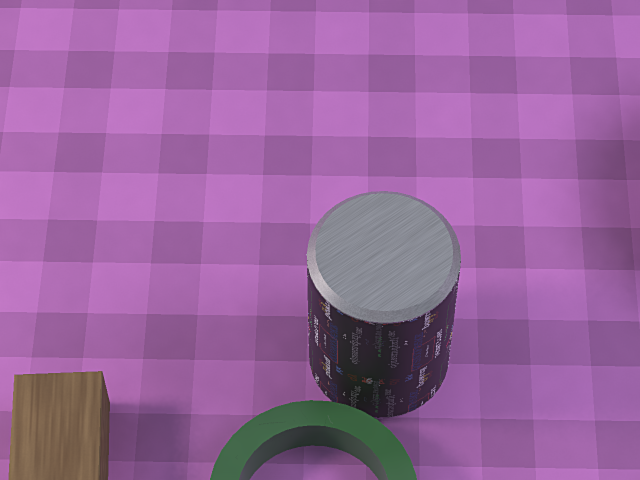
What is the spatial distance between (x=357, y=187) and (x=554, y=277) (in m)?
0.122

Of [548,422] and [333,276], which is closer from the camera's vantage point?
[333,276]

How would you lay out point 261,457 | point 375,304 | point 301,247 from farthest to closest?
point 301,247 → point 261,457 → point 375,304

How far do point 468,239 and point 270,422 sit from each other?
165mm

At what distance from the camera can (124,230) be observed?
0.976 m

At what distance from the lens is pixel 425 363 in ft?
2.863

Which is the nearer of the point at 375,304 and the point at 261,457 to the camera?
the point at 375,304

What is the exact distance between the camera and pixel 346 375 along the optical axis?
879mm

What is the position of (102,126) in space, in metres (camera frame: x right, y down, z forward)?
(-0.126, -0.066, 1.014)

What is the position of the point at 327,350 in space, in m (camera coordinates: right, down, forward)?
(0.004, 0.055, 0.872)

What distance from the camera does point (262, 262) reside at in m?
0.965

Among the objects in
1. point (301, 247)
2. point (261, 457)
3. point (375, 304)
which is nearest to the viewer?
point (375, 304)

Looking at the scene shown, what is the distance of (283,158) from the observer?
1001mm

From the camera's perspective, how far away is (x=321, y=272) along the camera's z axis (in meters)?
0.833

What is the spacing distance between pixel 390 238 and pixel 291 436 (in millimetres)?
122

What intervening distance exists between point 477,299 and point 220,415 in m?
0.154

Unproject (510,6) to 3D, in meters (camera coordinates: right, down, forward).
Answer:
(0.115, -0.141, 1.059)

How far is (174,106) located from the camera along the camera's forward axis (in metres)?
1.021

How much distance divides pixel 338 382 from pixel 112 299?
14.3 centimetres

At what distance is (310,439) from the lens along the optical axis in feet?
2.953

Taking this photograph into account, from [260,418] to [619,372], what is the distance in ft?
0.635

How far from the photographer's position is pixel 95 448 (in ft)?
2.841

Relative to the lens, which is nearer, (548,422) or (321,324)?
(321,324)
